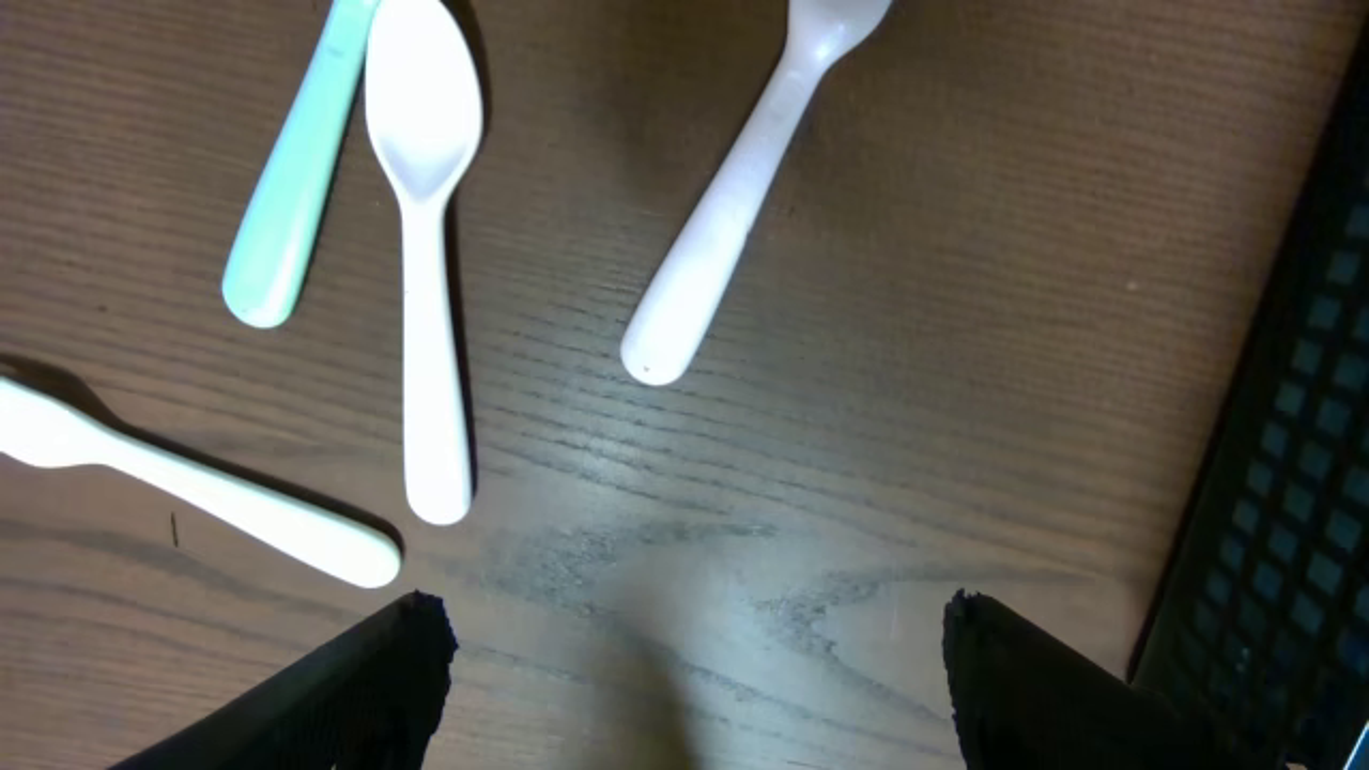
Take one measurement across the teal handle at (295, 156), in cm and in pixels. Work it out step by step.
Physical size ≈ 1.7 cm
Edges: (274, 149), (333, 169)
Size in pixels = √((333 - 274)² + (169 - 149)²) = 62 px
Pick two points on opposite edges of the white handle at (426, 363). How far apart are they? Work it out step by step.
Physical size ≈ 10.3 cm
Edges: (412, 207), (442, 522)
Size in pixels = √((442 - 412)² + (522 - 207)²) = 316 px
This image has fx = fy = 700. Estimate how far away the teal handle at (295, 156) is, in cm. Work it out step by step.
Distance from the camera = focal length × physical size / size in pixels = 700 × 1.7 / 62 = 19.2 cm
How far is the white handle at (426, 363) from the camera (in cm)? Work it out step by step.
Distance from the camera = focal length × physical size / size in pixels = 700 × 10.3 / 316 = 22.8 cm
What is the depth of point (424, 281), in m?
0.207
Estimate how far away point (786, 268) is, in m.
0.210
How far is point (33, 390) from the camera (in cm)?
22.3
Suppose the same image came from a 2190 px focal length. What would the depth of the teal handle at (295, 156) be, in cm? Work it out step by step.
Distance from the camera = focal length × physical size / size in pixels = 2190 × 1.7 / 62 = 60.0 cm
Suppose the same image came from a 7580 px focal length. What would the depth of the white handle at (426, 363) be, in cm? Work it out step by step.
Distance from the camera = focal length × physical size / size in pixels = 7580 × 10.3 / 316 = 247.1 cm
